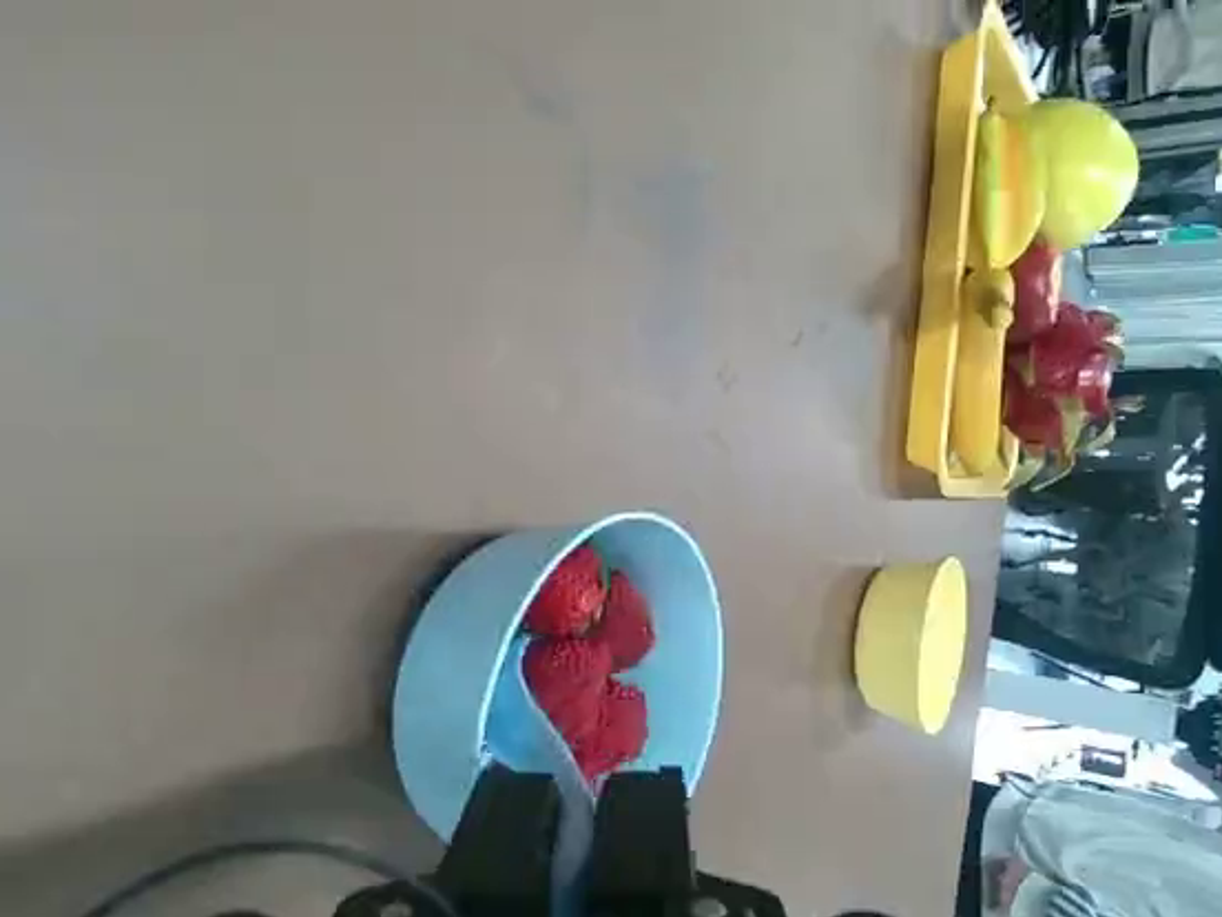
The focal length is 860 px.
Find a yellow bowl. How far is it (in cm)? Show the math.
Location: (910, 630)
Opposite edges: (901, 720), (918, 566)
Span in the image = √((918 - 901)² + (720 - 566)²) = 155 px
Physical span ≈ 9.8 cm
Depth = focal length · physical span / span in the image = 860 · 9.8 / 155 = 54.4 cm
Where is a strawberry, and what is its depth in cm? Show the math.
Location: (567, 603)
Opposite edges: (541, 634), (598, 566)
Span in the image = √((598 - 541)² + (634 - 566)²) = 89 px
Physical span ≈ 2.6 cm
Depth = focal length · physical span / span in the image = 860 · 2.6 / 89 = 25.1 cm
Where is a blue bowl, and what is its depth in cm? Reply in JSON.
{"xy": [463, 707], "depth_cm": 20.4}
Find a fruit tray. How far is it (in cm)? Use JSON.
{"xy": [966, 342], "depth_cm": 60.9}
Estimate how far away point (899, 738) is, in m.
0.676
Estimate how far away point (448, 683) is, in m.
0.212
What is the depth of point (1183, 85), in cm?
440.5
